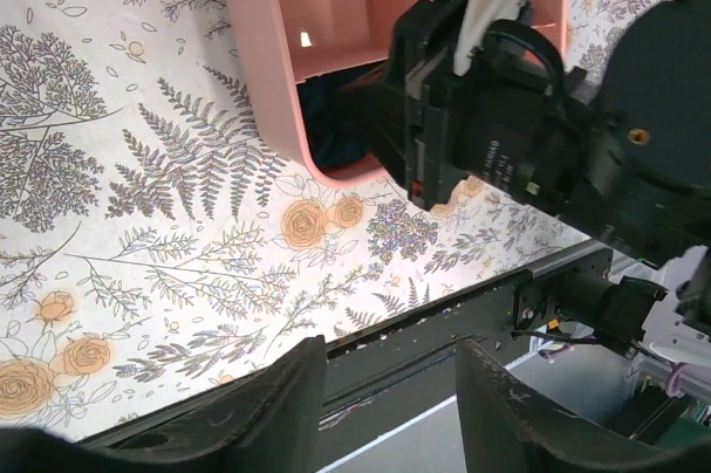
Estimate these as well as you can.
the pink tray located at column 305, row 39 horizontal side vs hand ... left
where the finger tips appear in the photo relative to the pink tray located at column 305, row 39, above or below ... below
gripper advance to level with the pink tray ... 11 in
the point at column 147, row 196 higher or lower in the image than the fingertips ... higher
